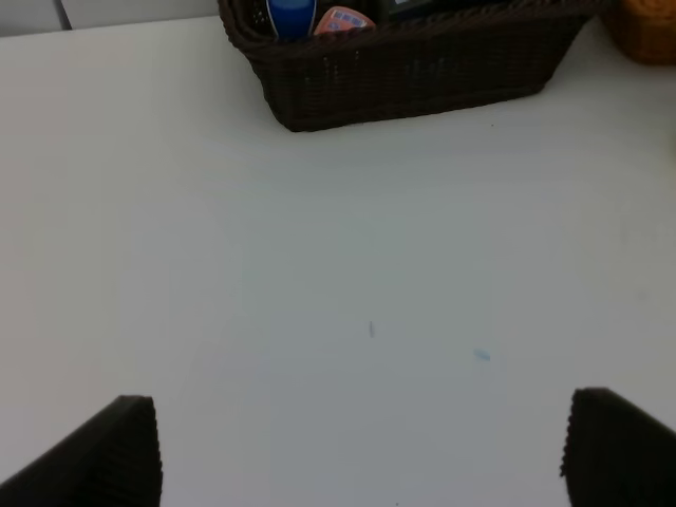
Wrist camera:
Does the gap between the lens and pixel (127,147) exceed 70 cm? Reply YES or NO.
NO
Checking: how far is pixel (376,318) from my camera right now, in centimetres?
about 40.5 cm
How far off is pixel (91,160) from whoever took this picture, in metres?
about 0.481 m
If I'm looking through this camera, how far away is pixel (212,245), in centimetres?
about 43.7 cm
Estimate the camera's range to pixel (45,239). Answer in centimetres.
about 43.9 cm
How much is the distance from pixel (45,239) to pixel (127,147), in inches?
about 3.7 in
